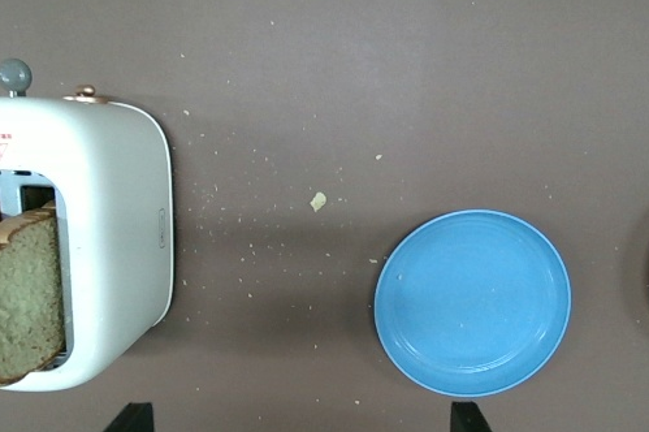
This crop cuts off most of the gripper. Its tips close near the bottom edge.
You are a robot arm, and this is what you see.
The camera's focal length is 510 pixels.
(1) how far till the fingertips are even with the plate seen at x=475, y=292
Answer in inches. No need to be exact.
Solution: 14
(2) Say whether the toaster seen at x=85, y=151 is less than 25 in from the pincer tips.
Solution: Yes.
(3) If I wanted my jaws lined up with the toasted slice seen at x=0, y=288, how far would I slide sideways? Answer in inches. No need to be exact.
Solution: 8 to the left
(4) Find the depth of the toasted slice seen at x=0, y=288. Answer in inches. No need to be exact.
Solution: 13
(5) Would the gripper have to move left or right to meet the plate seen at x=475, y=292?
Solution: right
